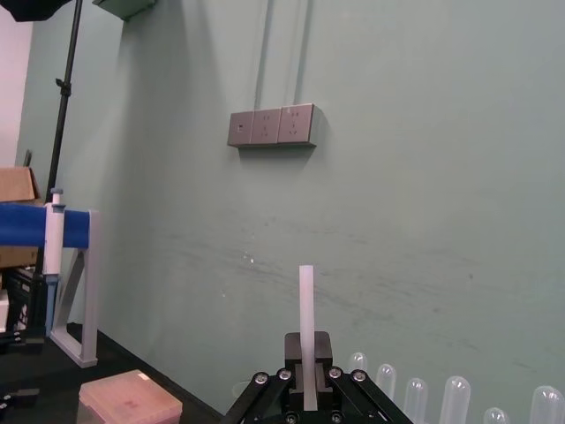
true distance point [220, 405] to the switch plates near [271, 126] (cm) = 72.8
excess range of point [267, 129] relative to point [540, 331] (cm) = 32.7
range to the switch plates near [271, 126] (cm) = 83.7
